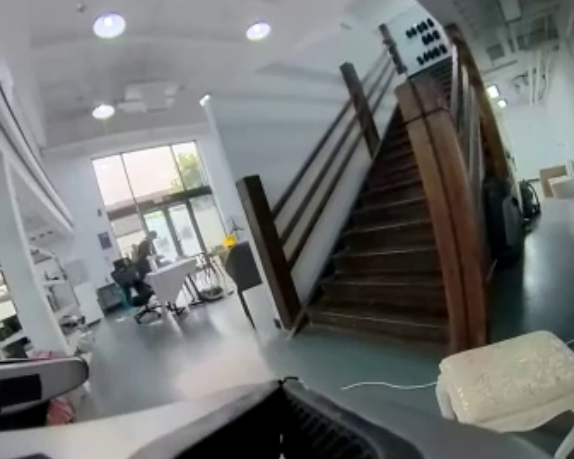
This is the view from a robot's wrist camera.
The z-distance from the camera to pixel column 50, row 318 is 1.66 meters.
Weighing pixel column 306, row 277 against pixel column 349, row 104 for camera distance, the nearer is pixel column 306, row 277.
Pixel column 188, row 395 has a depth from the camera of 1.49 meters.
Of pixel column 250, row 96 and pixel column 419, row 84, the camera is farther from pixel column 250, row 96.
From pixel column 250, row 96 to pixel column 438, row 202 it is 1.85 meters.
